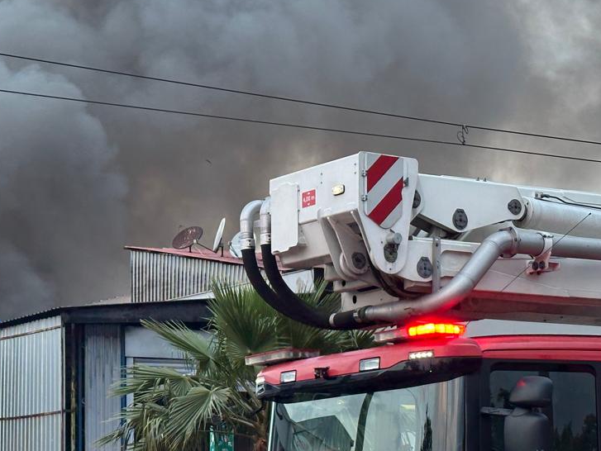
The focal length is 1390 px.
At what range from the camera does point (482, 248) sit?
8.73 meters

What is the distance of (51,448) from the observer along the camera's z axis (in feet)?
89.6

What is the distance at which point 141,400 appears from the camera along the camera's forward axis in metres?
18.3

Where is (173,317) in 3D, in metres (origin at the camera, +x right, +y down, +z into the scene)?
(-2.50, 1.81, 27.19)

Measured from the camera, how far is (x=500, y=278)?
351 inches

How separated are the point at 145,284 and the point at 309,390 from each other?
28.3 metres

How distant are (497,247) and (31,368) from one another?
20.8 m

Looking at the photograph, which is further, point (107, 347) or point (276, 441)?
point (107, 347)

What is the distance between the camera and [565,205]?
9.33 meters

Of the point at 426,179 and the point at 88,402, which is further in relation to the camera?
the point at 88,402

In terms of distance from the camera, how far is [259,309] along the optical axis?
16428mm

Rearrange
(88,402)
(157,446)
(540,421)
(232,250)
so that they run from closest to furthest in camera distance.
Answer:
1. (540,421)
2. (232,250)
3. (157,446)
4. (88,402)

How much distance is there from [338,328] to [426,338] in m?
0.95

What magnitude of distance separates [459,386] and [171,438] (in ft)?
32.6

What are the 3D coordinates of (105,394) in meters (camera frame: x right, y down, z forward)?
(-3.87, 3.35, 27.28)

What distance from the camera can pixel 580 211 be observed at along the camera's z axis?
9357 mm

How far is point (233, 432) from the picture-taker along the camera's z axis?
1759 centimetres

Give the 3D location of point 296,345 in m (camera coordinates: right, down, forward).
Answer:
(-0.05, 1.41, 16.29)

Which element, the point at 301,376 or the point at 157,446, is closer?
the point at 301,376

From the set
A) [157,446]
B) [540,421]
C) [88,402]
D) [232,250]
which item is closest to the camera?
[540,421]

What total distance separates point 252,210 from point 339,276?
87 centimetres

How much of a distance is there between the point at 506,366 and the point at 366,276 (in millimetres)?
1041

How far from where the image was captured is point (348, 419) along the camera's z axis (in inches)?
333
